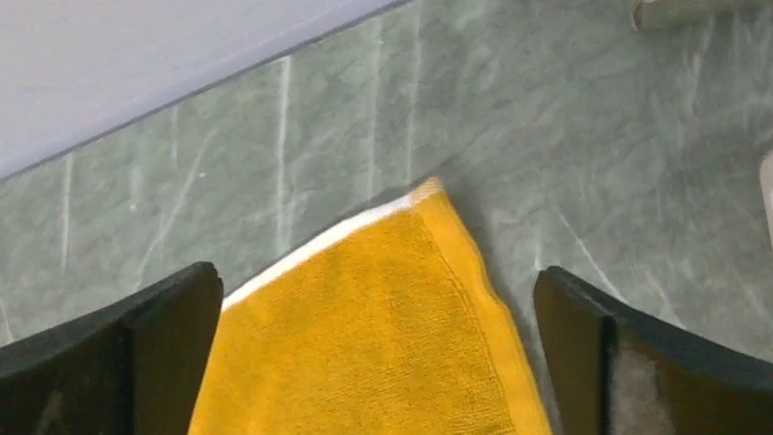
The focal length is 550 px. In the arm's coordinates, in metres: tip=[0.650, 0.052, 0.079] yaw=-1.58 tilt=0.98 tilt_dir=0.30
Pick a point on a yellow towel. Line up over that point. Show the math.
Yellow towel: at (371, 412)
Going straight down, the gripper lands at: (453, 264)
Error right in the image ≈ -0.036 m
Error up in the image ≈ -0.060 m
Image right, in the arm's axes = (cos(yaw), sin(yaw)) = (cos(-1.58), sin(-1.58)) = (-0.009, -1.000)
Image up, in the arm's axes = (-sin(yaw), cos(yaw)) = (1.000, -0.009)
Move = error right · image right + error up · image up = -0.036 · (-0.009, -1.000) + (-0.060) · (1.000, -0.009) = (-0.060, 0.037) m
Target = tip + move = (0.650, 0.052) + (-0.060, 0.037) = (0.590, 0.089) m
Length of the move = √((-0.060)² + 0.037²) = 0.070 m
Lined up to begin with (within 0.02 m)? 0.070 ≥ 0.02, so no
